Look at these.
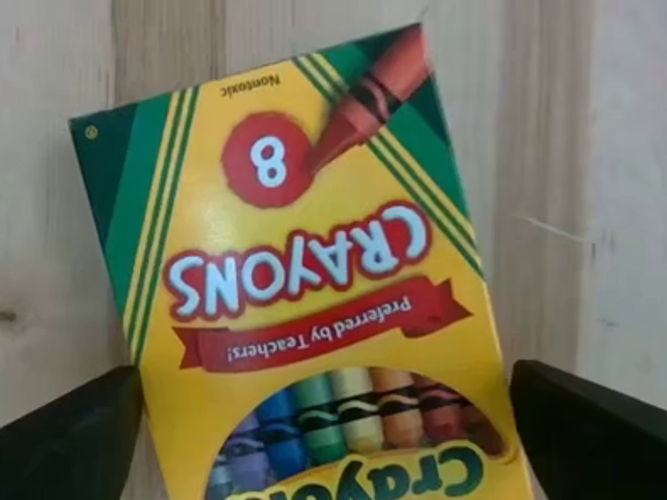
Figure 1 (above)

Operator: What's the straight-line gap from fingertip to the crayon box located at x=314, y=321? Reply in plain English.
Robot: The crayon box located at x=314, y=321 is located 1.7 cm from the end effector's fingertips.
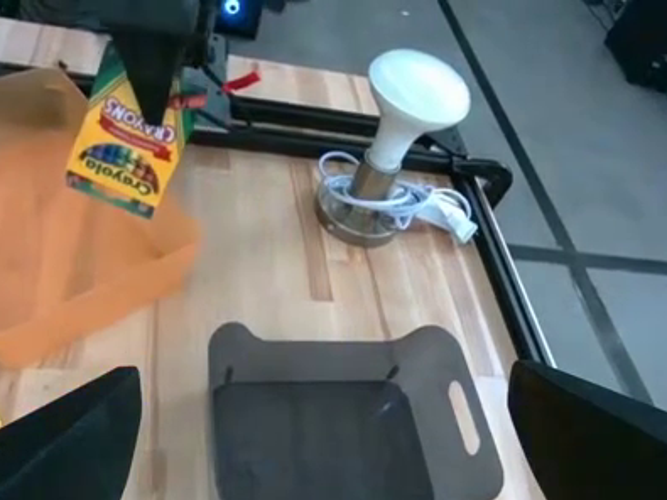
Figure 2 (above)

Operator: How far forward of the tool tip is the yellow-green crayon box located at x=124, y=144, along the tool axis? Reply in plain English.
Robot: Along the tool axis, the yellow-green crayon box located at x=124, y=144 sits beyond the tool tip by 30.7 cm.
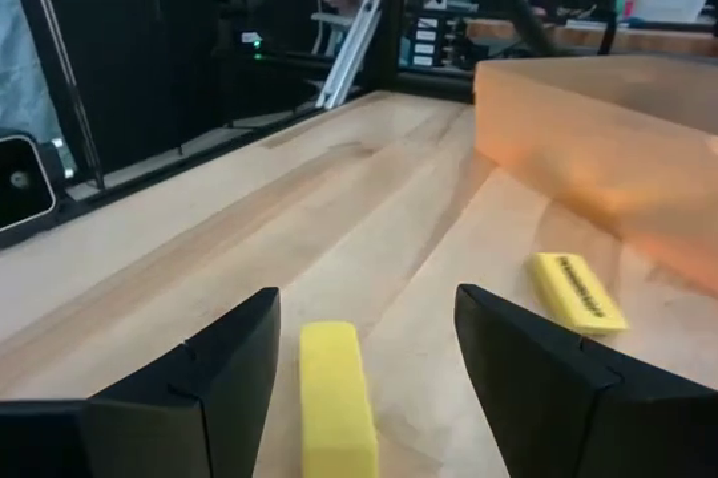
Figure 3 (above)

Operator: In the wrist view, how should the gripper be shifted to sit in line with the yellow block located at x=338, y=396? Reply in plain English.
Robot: Lining the jaws up with the yellow block located at x=338, y=396 requires a translation of 1.0 cm to the left and 3.9 cm down.
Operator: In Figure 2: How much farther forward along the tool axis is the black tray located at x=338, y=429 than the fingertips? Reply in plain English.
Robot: The along-axis distance from the fingertips to the black tray located at x=338, y=429 works out to 28.9 cm.
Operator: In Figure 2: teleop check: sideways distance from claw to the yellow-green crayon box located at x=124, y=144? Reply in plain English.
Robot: I need to move sideways to line up with the yellow-green crayon box located at x=124, y=144, and the move is 12.6 cm to the left.
